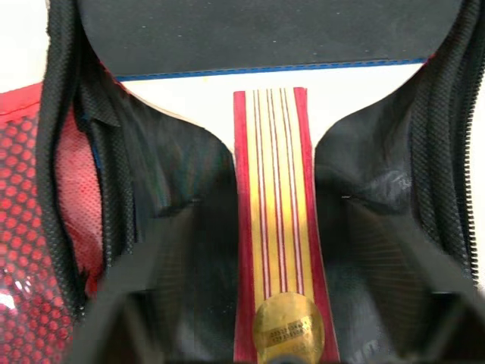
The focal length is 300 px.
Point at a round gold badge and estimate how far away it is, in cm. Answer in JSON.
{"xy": [289, 333], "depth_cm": 8.3}
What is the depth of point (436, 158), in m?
0.115
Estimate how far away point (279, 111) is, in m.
0.106
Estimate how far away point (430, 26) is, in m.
0.113
